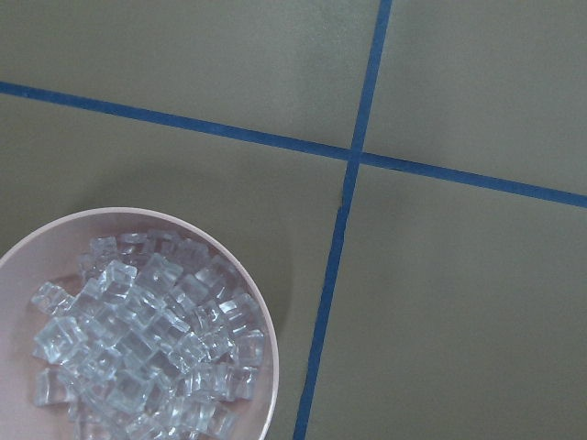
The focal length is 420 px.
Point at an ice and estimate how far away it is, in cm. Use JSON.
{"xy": [51, 300], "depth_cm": 31.0}
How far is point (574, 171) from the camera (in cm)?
35.9
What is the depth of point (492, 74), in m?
0.362
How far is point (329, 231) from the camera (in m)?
0.359
